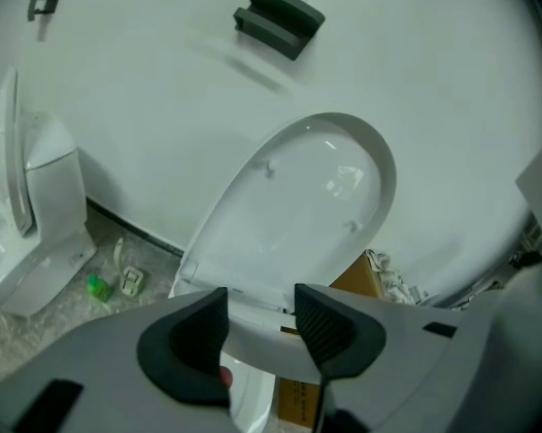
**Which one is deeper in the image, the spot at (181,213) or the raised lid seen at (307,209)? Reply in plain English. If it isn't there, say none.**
The spot at (181,213) is deeper.

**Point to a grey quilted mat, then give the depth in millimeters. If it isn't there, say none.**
none

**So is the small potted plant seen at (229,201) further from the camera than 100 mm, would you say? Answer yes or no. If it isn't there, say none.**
none

